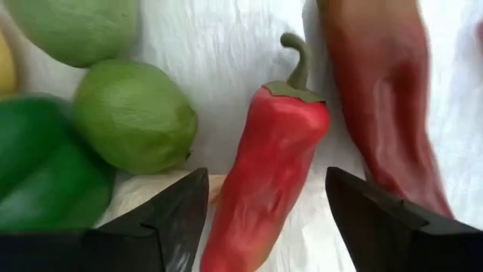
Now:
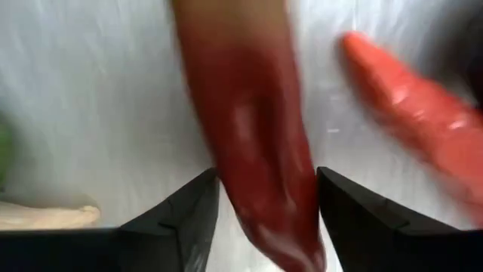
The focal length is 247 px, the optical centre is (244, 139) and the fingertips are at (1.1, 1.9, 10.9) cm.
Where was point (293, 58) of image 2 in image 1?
[426, 43]
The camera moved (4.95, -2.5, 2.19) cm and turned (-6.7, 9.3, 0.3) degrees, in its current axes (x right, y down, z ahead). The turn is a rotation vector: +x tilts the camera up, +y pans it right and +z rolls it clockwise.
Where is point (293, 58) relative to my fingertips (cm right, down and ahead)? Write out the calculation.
In image 1: (426, 43)
Lens distortion: small
Without the rotation = (426, 43) rotated by (6.7, -9.3, -0.3) degrees = (377, 19)
Parallax in x = 377 − 293 = 84 px
Pixels from centre = 377 − 244 = 133 px
Depth = (focal length × move right − pixels from centre × move ahead) / parallax = (247 × 4.95 − 133 × 2.19) / 84 = (1222.65 − 291.27) / 84 = 931.38 / 84 = 11.1 cm
Right of the camera = (x − centre x) × depth / focal length = (293 − 244) × 11.1 / 247 = 2.2 cm
Down from the camera = (y − centre y) × depth / focal length = (58 − 139) × 11.1 / 247 = -3.6 cm
From the fingertips = (right, down, depth) − fingertips = (2.2, -3.6, 11.1) − (1.1, 1.9, 10.9) = (1.1, -5.5, 0.2) cm
Between the fingers? no
